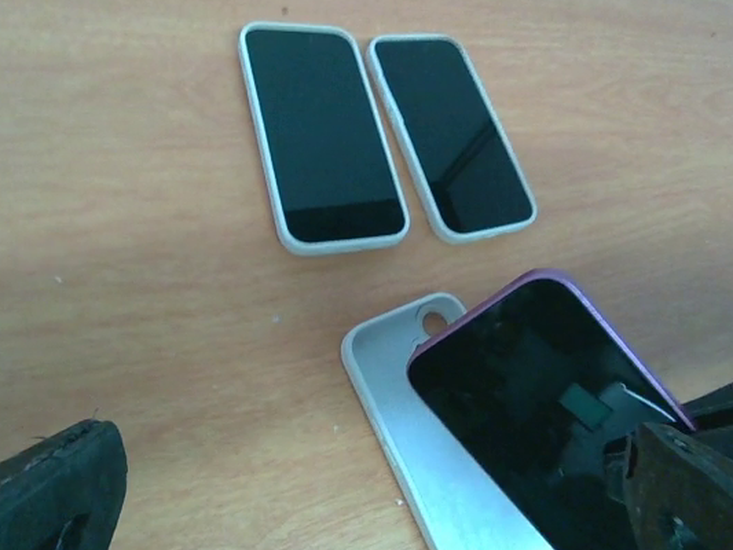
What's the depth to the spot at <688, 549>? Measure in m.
Approximately 0.08 m.

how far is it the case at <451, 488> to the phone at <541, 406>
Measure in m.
Approximately 0.11 m.

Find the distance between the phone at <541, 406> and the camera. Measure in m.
Approximately 0.18 m.

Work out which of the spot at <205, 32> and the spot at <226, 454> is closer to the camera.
The spot at <226, 454>.

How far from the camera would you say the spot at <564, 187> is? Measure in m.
Approximately 0.38 m.

